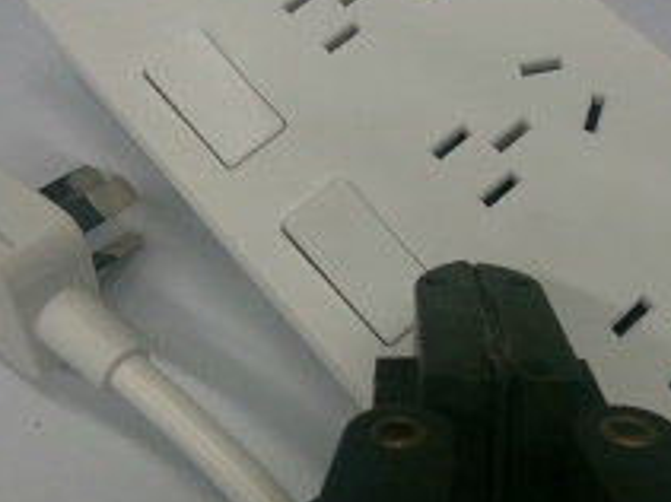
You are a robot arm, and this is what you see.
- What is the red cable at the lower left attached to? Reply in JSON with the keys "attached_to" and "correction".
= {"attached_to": "a white plug with metal prongs", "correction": "the cable is white, not red"}
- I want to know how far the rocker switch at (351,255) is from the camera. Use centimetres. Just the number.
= 12
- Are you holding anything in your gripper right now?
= Nothing that I can see.
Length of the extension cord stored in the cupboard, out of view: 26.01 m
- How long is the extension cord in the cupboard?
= 26.01 m
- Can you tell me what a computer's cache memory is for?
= It keeps frequently used data close to the processor so it can be reached faster.
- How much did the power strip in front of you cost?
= I can't tell its price from a photo.
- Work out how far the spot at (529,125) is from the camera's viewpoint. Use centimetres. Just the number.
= 12
